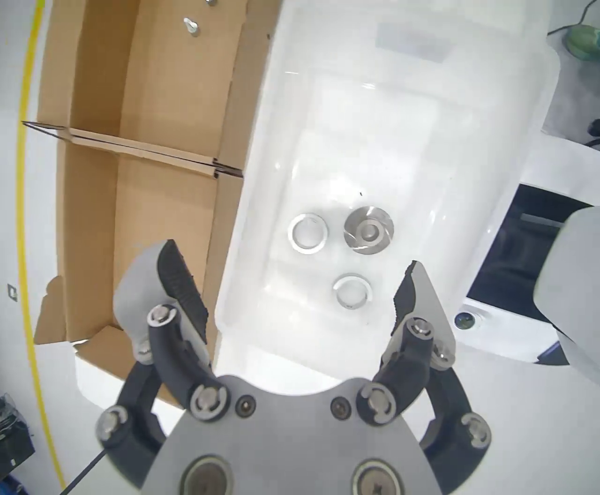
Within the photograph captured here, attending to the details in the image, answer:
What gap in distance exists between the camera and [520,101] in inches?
8.08

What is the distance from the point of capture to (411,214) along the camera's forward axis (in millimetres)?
252

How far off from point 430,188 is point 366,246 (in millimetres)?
94

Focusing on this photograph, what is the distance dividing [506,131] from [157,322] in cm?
33.6

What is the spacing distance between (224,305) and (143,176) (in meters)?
0.24

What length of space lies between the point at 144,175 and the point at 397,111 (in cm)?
33.9

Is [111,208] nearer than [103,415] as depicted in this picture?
No

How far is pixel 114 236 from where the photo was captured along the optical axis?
34.9 cm

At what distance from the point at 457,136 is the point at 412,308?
0.23 m

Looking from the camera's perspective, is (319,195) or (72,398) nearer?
(319,195)

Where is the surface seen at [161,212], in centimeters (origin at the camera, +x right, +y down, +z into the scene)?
(-19.1, -5.5, 32.0)

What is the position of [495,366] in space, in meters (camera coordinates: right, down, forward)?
(0.845, 0.482, 0.873)

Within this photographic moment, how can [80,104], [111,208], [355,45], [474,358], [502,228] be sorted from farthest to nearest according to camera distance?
[474,358]
[502,228]
[111,208]
[80,104]
[355,45]

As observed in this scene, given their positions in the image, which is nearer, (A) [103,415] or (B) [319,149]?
(A) [103,415]

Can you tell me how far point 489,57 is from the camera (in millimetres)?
206

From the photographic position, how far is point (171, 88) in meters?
0.28

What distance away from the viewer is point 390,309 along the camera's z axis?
0.28m

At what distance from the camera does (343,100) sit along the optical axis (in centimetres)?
24.3

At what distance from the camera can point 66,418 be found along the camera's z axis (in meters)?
1.68

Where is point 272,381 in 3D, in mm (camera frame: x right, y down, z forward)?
(-32, 198, 335)

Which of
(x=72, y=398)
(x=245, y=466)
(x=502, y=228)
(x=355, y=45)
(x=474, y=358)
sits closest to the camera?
(x=245, y=466)

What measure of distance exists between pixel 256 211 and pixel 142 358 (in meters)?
0.23

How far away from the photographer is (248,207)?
7.89 inches
